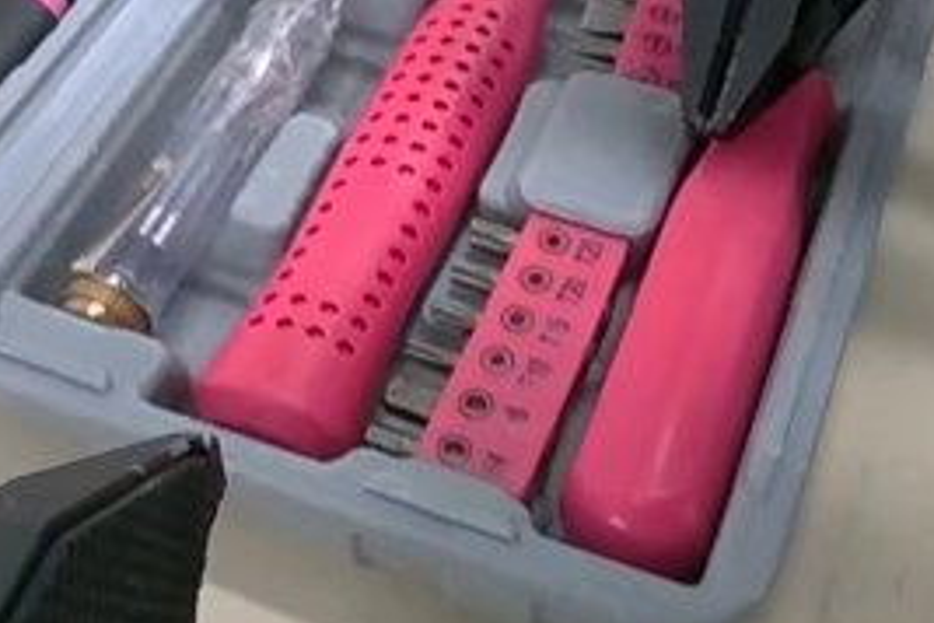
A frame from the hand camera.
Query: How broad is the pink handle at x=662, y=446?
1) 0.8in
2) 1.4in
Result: 1
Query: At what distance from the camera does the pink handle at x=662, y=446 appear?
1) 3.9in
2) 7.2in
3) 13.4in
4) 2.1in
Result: 2
